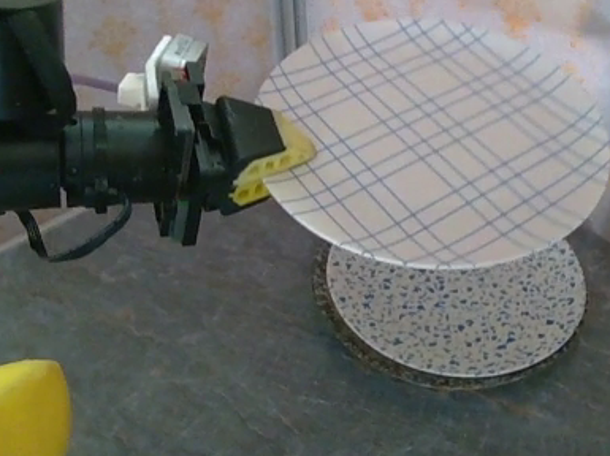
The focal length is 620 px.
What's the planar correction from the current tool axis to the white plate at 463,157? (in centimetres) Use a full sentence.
To center the white plate at 463,157 on the tool axis, the gripper moves 5.8 centimetres to the right and 11.3 centimetres down.
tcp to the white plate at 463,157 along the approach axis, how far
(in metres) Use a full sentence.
The along-axis distance from the fingertips to the white plate at 463,157 works out to 0.311 metres.
